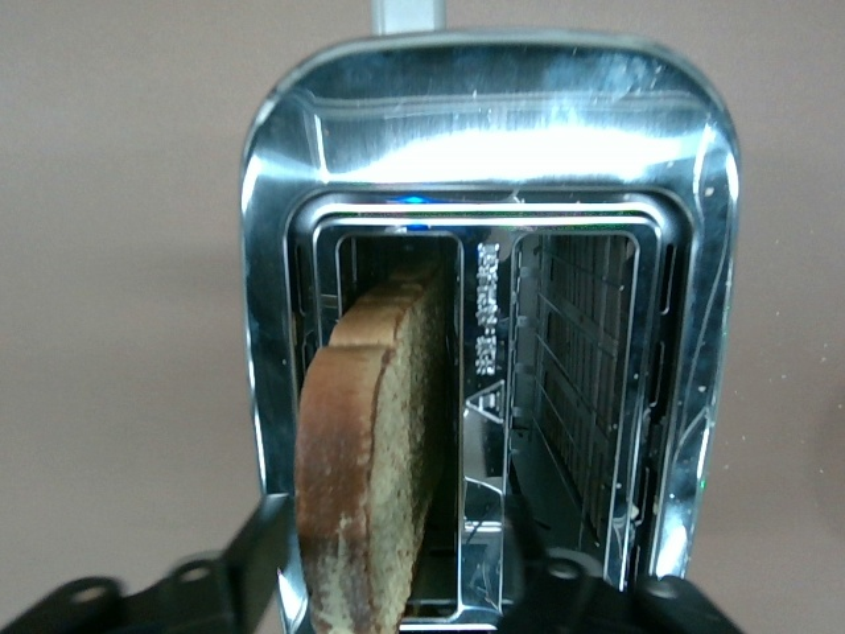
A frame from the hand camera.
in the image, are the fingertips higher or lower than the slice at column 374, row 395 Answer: lower
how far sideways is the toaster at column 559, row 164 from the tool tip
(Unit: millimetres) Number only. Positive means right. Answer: +48
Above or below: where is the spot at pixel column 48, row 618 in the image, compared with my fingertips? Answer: below
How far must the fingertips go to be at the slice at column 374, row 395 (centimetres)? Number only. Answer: 5.8
